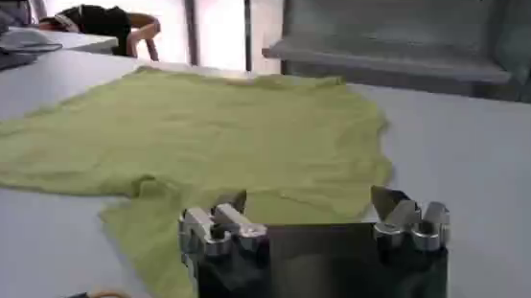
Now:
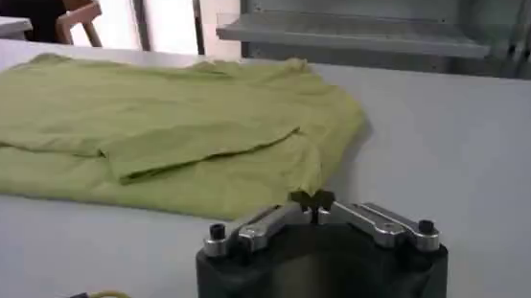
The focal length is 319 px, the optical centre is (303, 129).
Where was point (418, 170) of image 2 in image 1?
[427, 161]
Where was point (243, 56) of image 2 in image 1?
[283, 73]
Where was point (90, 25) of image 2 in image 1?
[151, 41]
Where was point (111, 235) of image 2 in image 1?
[228, 183]
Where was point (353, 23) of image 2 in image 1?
[384, 47]
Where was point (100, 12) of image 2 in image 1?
[159, 30]
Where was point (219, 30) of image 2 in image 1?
[264, 49]
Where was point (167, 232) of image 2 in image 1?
[261, 184]
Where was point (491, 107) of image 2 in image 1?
[493, 123]
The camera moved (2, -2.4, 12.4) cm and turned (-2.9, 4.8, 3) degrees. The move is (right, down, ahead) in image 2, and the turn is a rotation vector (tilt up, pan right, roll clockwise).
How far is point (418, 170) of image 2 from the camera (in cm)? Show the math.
In image 1: (427, 161)
Lens distortion: small
Without the rotation = (427, 161) rotated by (2.9, -4.8, -3) degrees = (398, 138)
Shift in y = 138 - 170 = -32 px
Pixels from centre = 138 - 129 = 9 px
Depth = (focal length · move down - pixels from centre · move ahead) / shift = (319 · (-2.4) - 9 · 12.4) / (-32) = (-765.6 - 111.6) / (-32) = -877.2 / (-32) = 27.4 cm
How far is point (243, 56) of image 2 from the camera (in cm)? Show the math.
In image 1: (283, 73)
Lens distortion: small
Without the rotation = (283, 73) rotated by (2.9, -4.8, -3) degrees = (252, 57)
Shift in x = 252 - 243 = 9 px, too small to triangulate
Depth ≈ 147.5 cm
